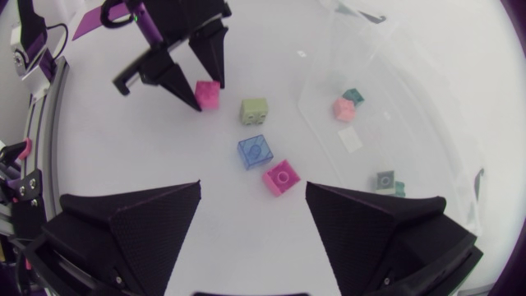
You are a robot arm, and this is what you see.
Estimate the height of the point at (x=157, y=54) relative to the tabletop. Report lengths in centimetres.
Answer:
10.5 cm
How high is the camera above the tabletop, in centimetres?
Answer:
21.5 cm
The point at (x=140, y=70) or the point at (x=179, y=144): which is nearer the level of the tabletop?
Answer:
The point at (x=179, y=144)
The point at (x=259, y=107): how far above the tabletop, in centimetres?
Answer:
3.1 cm
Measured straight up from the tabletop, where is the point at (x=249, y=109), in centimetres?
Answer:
3.1 cm
